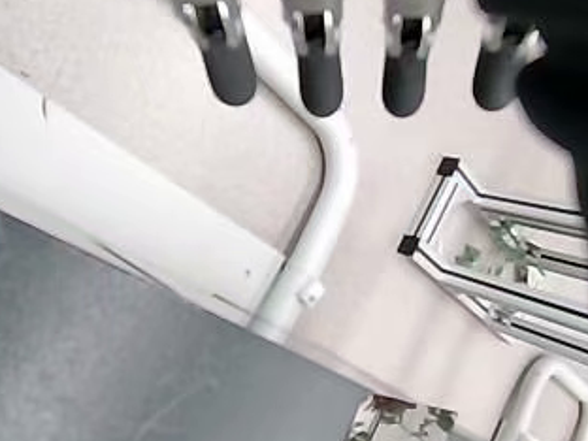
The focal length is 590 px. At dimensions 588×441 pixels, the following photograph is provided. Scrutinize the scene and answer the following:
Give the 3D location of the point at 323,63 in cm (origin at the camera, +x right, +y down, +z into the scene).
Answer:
(1.0, -5.0, 19.2)

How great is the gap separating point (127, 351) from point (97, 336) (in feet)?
0.048

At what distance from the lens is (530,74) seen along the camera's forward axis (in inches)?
3.11

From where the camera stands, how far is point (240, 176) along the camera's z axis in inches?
34.56

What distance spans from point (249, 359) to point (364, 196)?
0.822 meters

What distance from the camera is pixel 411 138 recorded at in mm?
1166

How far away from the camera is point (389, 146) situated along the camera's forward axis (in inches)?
44.33

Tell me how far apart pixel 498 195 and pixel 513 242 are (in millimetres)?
167

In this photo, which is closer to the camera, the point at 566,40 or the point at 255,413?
the point at 566,40

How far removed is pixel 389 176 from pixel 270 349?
2.863ft

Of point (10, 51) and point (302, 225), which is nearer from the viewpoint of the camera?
point (10, 51)

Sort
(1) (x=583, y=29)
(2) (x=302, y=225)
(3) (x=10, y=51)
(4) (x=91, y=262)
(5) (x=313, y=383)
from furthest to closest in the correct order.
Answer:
1. (2) (x=302, y=225)
2. (3) (x=10, y=51)
3. (5) (x=313, y=383)
4. (4) (x=91, y=262)
5. (1) (x=583, y=29)

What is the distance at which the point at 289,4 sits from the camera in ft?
0.565

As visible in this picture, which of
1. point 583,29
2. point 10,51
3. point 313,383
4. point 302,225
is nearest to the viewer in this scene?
point 583,29

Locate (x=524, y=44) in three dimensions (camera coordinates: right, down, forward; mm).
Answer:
(67, -52, 167)

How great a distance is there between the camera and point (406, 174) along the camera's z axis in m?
1.162

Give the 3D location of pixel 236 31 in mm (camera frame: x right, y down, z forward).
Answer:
(-15, -51, 165)

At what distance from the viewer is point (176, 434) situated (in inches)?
10.34

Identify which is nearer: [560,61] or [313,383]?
[560,61]

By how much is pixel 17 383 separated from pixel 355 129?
0.898 metres

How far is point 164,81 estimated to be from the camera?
0.793m

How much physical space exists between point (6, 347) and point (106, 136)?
565 mm

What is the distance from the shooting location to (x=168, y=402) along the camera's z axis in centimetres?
25.9
